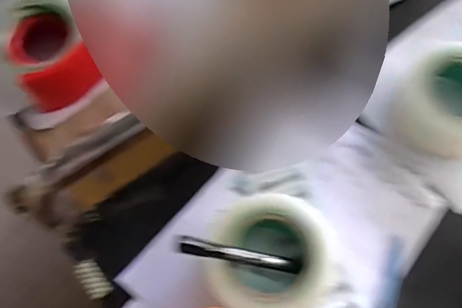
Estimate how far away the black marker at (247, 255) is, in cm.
41.7
